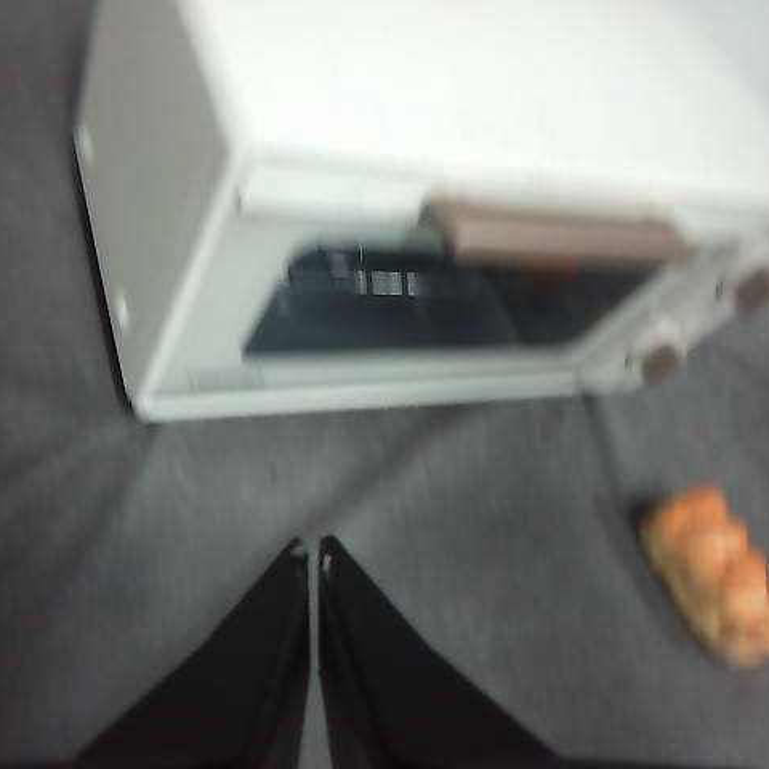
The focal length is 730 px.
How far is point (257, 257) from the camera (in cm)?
27.8
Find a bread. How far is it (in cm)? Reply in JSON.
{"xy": [723, 579], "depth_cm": 43.2}
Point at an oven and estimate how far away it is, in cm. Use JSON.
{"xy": [431, 210], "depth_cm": 27.5}
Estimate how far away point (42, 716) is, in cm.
29.5
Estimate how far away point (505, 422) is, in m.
0.500
